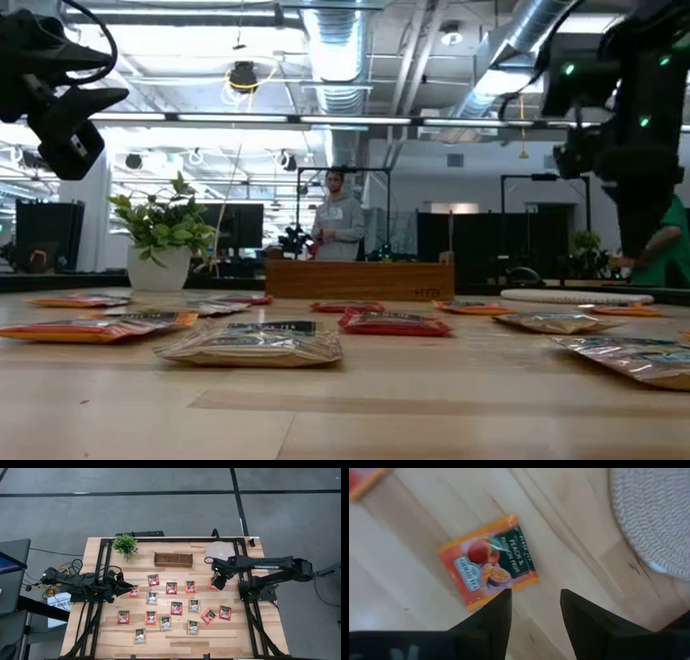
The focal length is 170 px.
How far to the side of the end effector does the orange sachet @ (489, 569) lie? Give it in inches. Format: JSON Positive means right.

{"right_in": -1.6}

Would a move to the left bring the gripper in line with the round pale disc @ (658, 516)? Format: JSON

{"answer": false}

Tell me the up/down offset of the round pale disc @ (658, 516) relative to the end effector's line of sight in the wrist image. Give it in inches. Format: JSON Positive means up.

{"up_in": 1.7}

